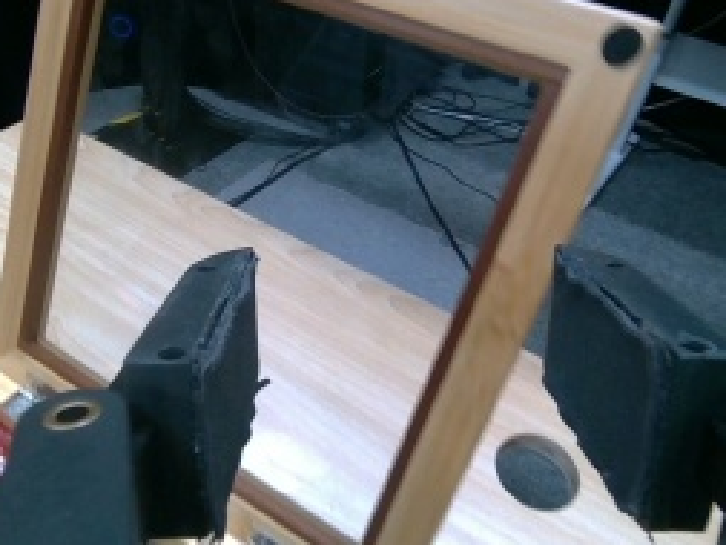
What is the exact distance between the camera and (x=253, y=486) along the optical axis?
25.6 cm

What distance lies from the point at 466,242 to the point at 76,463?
0.165 m

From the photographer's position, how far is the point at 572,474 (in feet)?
1.242

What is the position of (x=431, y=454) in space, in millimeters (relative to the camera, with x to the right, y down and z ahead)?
(23, 61, 212)

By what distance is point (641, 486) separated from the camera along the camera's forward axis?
0.246 feet

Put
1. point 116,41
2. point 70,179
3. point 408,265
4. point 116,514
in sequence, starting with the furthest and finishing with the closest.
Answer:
1. point 70,179
2. point 116,41
3. point 408,265
4. point 116,514

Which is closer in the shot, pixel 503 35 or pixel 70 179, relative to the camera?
pixel 503 35

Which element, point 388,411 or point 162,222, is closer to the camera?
point 388,411

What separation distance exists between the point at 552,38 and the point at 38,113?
0.695 feet

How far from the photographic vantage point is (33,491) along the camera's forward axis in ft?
0.184

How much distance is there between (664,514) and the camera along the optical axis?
7.6 cm

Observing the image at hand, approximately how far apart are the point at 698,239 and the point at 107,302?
1634 millimetres

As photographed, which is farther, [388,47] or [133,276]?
[133,276]

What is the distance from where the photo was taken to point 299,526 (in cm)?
24.7

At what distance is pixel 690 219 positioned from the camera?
1.649 meters

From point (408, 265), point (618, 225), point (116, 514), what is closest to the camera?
point (116, 514)

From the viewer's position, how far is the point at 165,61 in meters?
0.242

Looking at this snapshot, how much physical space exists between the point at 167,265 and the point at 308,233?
2.77 inches

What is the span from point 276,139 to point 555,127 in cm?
10.2

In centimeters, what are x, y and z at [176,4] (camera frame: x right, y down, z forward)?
(-7.1, -10.2, 23.2)

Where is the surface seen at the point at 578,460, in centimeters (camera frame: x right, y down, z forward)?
(13.0, 11.4, 38.5)

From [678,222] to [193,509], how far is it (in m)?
1.785

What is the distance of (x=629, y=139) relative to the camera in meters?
1.838
